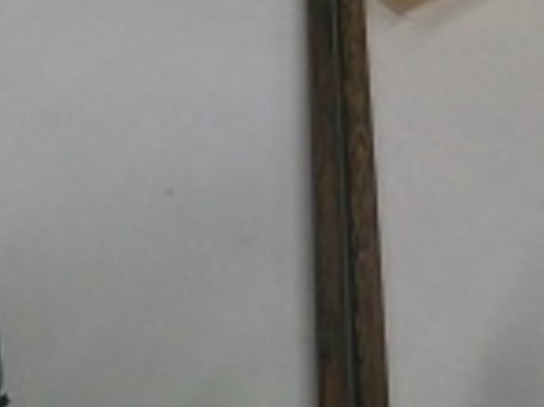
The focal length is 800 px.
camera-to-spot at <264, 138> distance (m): 0.17
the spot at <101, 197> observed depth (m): 0.15
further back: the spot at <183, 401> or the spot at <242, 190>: spot at <242, 190>
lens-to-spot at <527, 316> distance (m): 0.15
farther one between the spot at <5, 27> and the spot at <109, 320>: spot at <5, 27>
